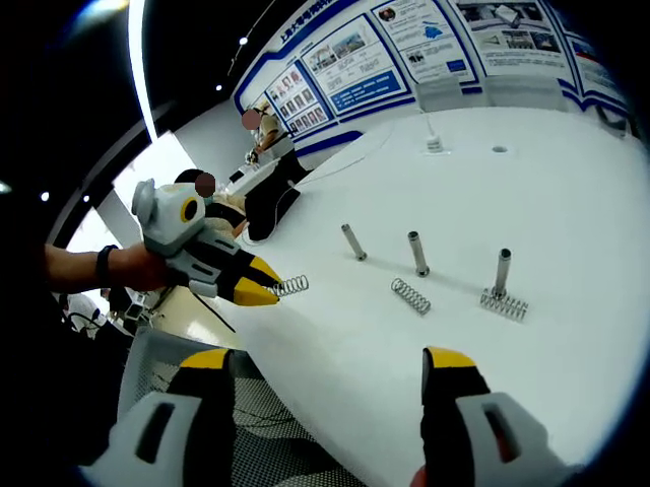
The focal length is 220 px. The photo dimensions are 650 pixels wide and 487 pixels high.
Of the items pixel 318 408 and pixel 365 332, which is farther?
pixel 365 332

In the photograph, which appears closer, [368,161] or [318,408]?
[318,408]

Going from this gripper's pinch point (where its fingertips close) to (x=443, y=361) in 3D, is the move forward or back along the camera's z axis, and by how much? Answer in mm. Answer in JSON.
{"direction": "back", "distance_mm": 37}

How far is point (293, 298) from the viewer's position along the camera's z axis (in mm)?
318

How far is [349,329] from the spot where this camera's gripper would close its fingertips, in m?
0.11

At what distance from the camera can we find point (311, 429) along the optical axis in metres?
0.15

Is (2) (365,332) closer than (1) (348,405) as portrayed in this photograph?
No

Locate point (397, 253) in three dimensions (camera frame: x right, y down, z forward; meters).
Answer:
(0.093, 0.003, 0.281)

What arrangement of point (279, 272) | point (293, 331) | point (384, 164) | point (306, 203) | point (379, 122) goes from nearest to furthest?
point (293, 331), point (279, 272), point (384, 164), point (306, 203), point (379, 122)

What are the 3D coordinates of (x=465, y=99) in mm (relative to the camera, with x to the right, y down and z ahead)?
(1285, -1425, 1318)

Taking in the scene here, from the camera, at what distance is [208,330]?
69.93 inches

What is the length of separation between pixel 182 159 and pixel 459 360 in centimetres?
484.4

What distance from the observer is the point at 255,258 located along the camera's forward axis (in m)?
0.24

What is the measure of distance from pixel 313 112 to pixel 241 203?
8.183 feet

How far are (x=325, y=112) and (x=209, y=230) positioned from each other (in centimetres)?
305.6

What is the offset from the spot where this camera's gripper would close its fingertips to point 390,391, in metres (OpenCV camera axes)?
(0.051, 0.064, 0.030)

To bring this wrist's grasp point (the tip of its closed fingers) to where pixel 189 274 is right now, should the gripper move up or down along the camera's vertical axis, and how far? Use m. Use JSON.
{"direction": "up", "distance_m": 0.038}

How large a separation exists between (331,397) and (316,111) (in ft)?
10.94

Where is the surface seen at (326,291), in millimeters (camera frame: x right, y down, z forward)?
(-4, 57, 294)

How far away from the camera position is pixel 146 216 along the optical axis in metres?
0.15

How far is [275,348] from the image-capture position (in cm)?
25.8

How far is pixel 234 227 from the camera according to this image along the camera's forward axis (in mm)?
934

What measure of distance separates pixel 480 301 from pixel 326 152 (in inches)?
139.18

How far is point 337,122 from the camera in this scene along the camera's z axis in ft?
8.61

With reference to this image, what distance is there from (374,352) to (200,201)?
24.6 cm

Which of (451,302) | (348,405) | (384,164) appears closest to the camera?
(348,405)

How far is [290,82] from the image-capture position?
2.45 meters
